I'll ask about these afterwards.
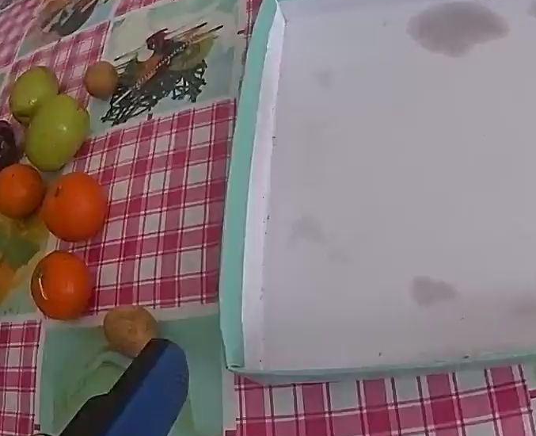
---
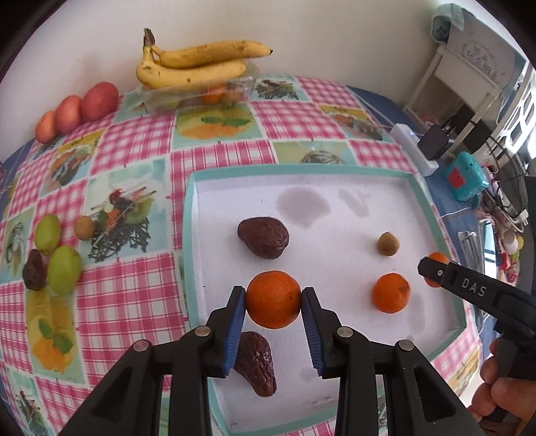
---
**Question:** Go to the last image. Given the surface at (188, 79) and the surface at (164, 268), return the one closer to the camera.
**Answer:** The surface at (164, 268)

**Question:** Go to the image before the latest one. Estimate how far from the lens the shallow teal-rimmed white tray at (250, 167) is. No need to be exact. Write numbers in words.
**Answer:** Nine inches

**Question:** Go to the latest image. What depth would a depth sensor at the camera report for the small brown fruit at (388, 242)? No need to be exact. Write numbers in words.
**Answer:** Eight inches

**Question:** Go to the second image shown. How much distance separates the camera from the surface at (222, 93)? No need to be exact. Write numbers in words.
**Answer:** Eleven inches

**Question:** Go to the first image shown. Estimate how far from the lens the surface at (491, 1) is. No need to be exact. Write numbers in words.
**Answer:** Ten inches

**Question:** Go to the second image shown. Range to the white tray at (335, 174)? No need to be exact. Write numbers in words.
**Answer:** Nine inches

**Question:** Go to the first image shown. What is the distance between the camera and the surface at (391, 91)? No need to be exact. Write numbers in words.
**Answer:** Ten inches

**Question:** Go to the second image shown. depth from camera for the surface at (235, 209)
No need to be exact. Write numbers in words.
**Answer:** Eight inches

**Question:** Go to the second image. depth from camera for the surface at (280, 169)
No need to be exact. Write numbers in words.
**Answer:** Eight inches

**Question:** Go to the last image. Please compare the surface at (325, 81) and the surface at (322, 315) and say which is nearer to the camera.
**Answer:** The surface at (322, 315)

